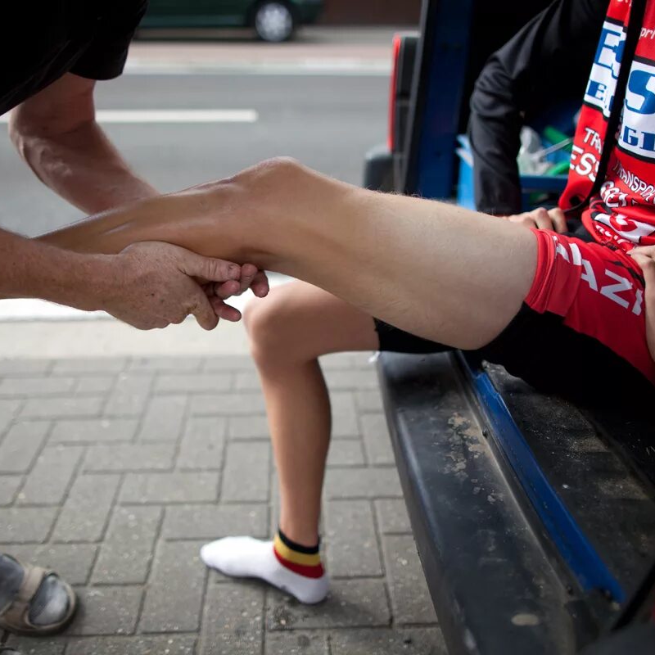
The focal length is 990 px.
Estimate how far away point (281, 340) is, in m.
1.569
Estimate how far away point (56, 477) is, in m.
1.993
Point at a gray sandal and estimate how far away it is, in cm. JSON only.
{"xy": [8, 616], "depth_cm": 162.3}
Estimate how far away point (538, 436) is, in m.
1.323
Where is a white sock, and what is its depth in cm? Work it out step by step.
Location: (261, 566)
Edges: (205, 544), (327, 594)
Apparent size = sqrt((327 - 205)**2 + (594 - 544)**2) = 132 px
Actual size ~ 22.6 cm
Distance from the camera = focal length * actual size / apparent size = 990 * 22.6 / 132 = 169.5 cm
